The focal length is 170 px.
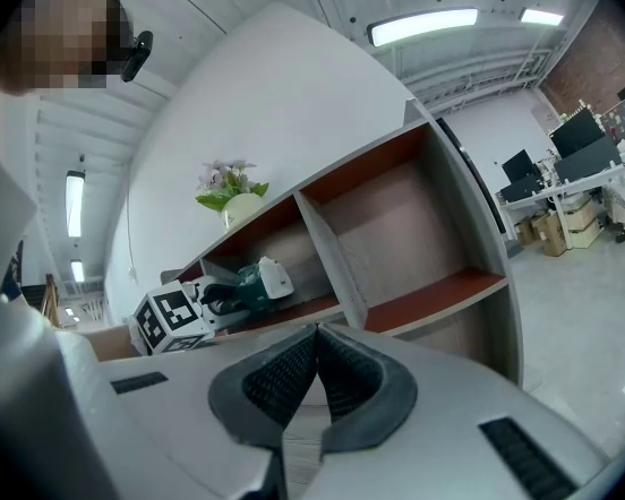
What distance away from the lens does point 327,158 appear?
0.40 metres

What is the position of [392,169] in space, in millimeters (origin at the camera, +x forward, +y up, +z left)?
(331, 178, -175)

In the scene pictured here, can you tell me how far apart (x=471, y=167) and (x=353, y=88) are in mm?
3592

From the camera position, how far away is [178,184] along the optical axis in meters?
0.68

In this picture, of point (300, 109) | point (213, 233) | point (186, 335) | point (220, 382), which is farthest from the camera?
point (213, 233)

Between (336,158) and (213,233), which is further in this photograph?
(213,233)

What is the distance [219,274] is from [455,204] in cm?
56.3

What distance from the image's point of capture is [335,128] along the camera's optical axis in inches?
15.10

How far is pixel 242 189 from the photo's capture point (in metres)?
0.39

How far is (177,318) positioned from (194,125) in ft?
3.12

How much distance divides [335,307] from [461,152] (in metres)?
3.95

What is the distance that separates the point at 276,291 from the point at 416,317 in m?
0.25

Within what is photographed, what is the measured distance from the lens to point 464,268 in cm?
28.8

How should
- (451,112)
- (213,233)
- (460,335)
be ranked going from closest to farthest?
(460,335) < (213,233) < (451,112)

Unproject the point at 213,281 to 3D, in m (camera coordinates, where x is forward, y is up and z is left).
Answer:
(0.304, -0.061, 0.189)

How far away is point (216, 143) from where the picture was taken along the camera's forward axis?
564 mm

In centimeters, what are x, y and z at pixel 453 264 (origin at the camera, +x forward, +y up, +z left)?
(30.0, -3.4, -29.8)

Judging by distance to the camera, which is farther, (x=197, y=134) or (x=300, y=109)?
(x=197, y=134)

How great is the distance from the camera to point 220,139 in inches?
21.88

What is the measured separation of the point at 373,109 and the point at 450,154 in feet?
0.88

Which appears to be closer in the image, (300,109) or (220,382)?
(220,382)

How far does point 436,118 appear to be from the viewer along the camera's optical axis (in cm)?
230.5

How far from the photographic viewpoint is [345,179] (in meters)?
0.31
